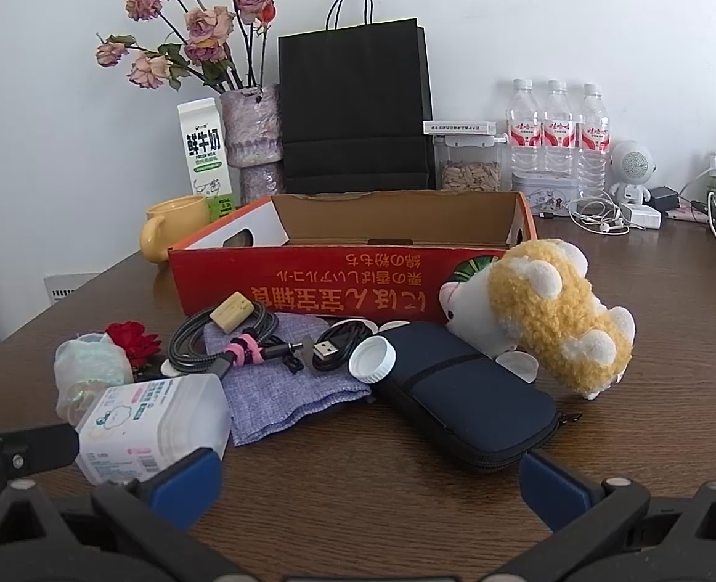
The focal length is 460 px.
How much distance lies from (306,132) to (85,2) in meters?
0.789

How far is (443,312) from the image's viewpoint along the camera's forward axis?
0.359 m

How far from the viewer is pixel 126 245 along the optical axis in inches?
43.53

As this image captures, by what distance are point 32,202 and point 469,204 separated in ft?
4.281

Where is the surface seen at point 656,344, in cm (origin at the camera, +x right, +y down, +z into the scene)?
(24.5, 3.7, 31.8)

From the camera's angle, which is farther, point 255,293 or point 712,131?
point 712,131

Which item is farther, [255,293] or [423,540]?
[255,293]

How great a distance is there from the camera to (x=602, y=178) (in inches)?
28.12

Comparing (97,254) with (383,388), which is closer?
(383,388)

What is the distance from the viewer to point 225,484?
231 mm

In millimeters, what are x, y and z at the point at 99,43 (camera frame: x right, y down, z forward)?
(-644, -641, 895)

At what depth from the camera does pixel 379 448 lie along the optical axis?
0.249 metres

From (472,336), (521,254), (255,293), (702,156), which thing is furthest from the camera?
(702,156)

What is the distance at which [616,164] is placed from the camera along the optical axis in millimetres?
691

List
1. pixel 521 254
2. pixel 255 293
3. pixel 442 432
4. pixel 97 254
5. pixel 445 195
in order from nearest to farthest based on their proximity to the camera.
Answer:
pixel 442 432 < pixel 521 254 < pixel 255 293 < pixel 445 195 < pixel 97 254

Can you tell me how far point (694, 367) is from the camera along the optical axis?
0.282 meters

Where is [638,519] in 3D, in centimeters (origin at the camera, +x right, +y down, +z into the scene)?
(5.4, 4.2, 6.8)

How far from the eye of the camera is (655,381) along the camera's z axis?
0.274 meters

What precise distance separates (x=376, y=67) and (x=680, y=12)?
0.593 meters

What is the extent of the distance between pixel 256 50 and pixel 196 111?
0.190 metres

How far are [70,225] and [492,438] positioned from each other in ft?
4.327

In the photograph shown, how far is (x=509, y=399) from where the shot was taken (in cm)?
23.5

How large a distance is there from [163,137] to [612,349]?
3.339 feet
